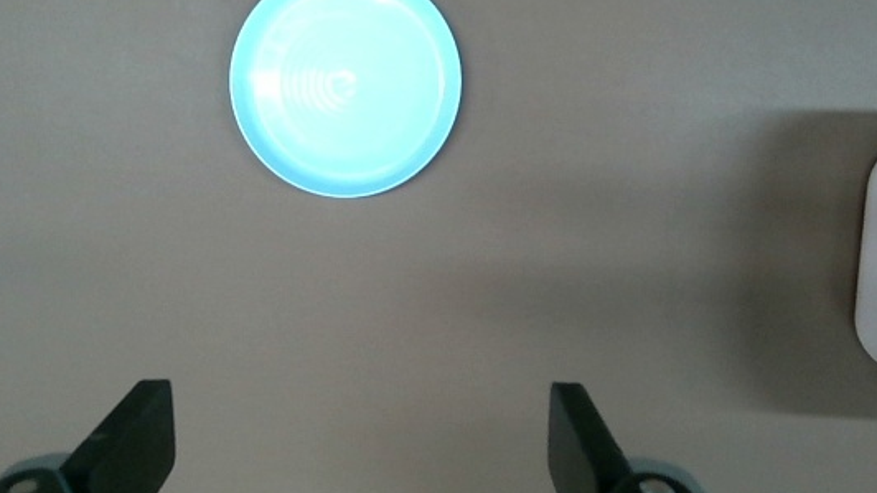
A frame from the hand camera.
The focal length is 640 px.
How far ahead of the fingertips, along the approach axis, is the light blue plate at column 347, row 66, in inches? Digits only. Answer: 14
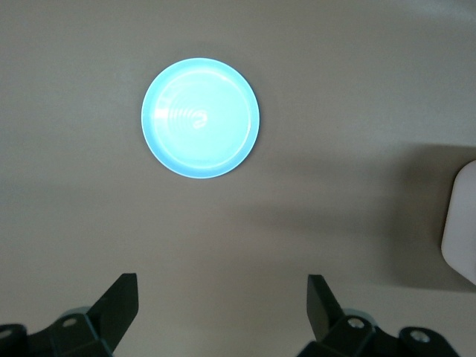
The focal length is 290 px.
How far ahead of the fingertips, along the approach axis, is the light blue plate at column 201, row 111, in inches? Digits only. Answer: 12
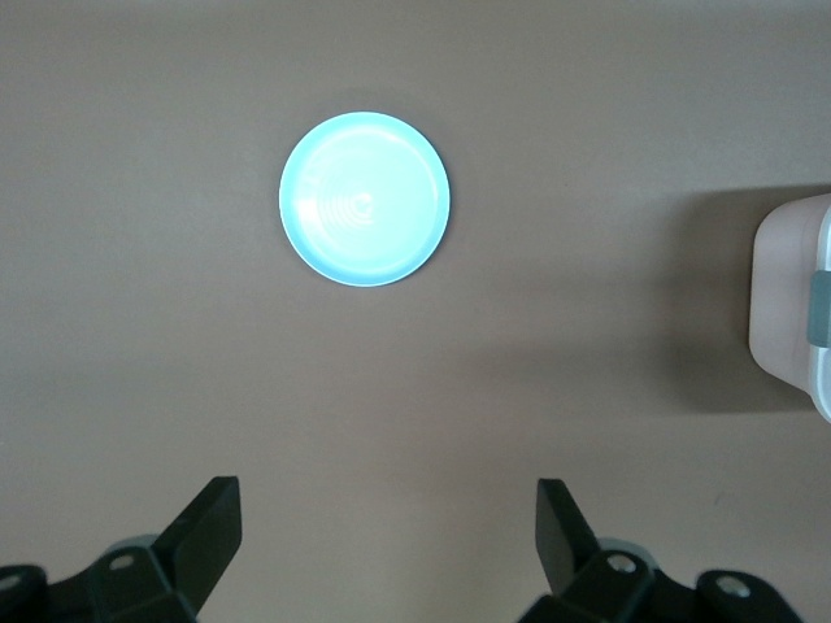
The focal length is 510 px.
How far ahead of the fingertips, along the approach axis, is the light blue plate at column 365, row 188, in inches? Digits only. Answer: 16
